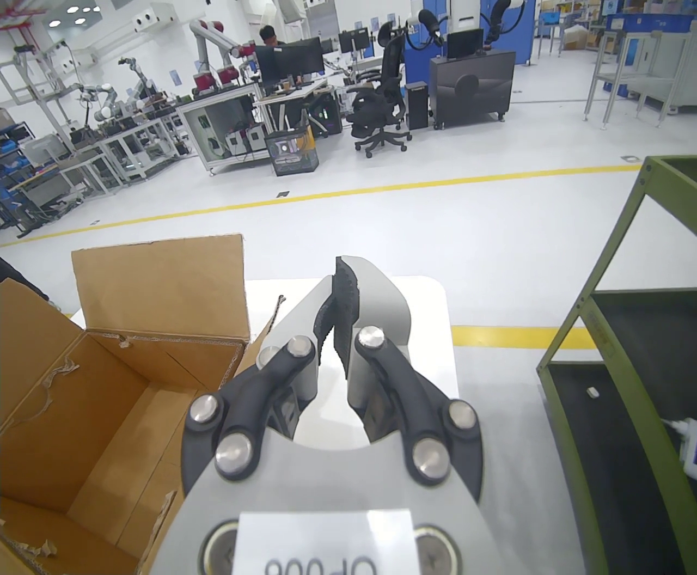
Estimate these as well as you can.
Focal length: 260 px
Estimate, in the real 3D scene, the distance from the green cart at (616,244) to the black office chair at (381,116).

258.5 centimetres

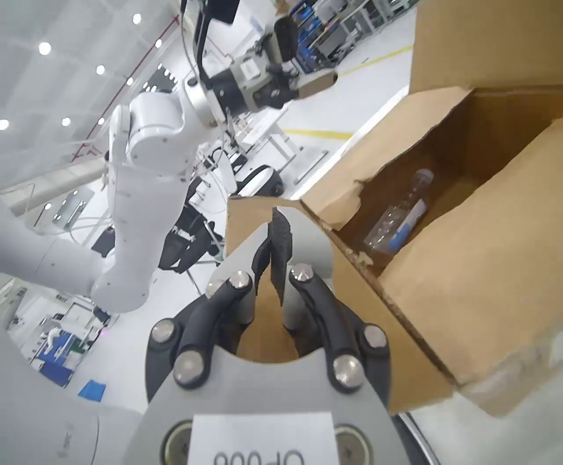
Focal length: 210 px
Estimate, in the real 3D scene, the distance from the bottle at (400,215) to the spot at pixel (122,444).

50.7 centimetres

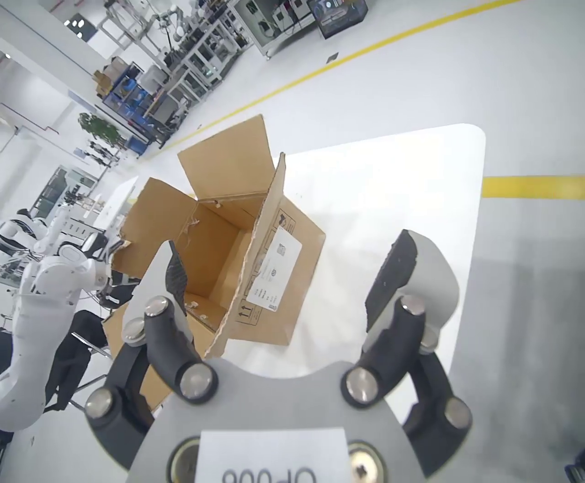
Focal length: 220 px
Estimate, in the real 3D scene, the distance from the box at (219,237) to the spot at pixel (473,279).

88.6 centimetres

